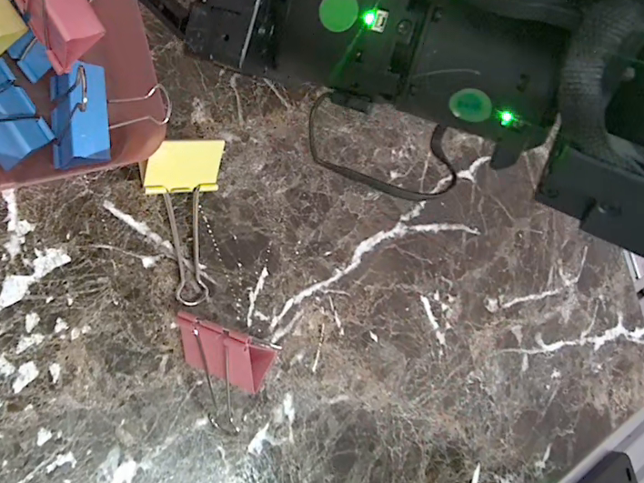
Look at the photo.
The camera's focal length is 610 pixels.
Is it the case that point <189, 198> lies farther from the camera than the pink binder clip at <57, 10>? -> Yes.
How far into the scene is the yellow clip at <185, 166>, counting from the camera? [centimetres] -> 36.2 centimetres.
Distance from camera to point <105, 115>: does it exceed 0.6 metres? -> No.
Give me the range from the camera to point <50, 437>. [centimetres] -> 30.9 centimetres.
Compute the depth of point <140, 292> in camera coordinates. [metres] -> 0.350 metres.
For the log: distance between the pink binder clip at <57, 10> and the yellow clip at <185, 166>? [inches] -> 4.5 inches.
